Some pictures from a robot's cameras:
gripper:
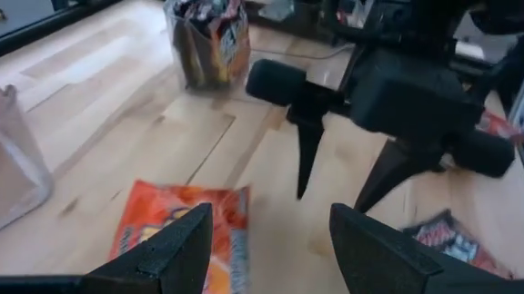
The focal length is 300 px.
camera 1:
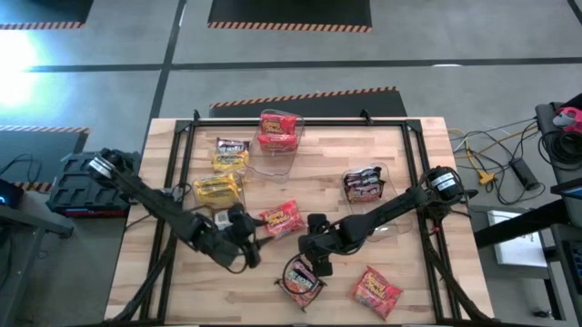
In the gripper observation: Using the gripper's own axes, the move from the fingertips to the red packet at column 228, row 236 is 23 mm left, 73 mm down and 96 mm forward.
